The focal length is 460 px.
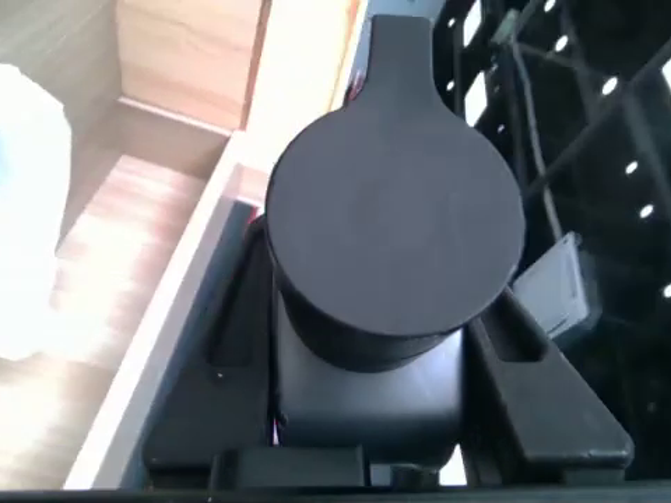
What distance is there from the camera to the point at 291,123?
1.091 m

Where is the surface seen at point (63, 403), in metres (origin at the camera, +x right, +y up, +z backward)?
(-0.366, -0.204, -0.590)

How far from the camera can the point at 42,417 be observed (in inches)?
22.51

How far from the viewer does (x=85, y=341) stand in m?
0.645

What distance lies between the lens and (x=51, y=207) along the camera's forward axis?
1.797 ft

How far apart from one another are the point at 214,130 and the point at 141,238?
25.5 centimetres

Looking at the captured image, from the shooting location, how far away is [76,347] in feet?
2.085

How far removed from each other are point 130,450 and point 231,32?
0.663 m

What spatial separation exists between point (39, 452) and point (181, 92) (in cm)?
62.6

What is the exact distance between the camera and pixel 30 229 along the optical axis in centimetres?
54.7

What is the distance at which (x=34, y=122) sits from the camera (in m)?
0.492

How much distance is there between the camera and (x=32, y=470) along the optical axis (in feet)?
1.755

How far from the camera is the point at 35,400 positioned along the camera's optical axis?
580 mm

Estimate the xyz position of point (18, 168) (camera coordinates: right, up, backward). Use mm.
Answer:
(-380, 100, -522)

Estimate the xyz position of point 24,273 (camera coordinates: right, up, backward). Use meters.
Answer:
(-0.382, -0.027, -0.535)

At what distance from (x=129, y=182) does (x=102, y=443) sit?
0.515 meters
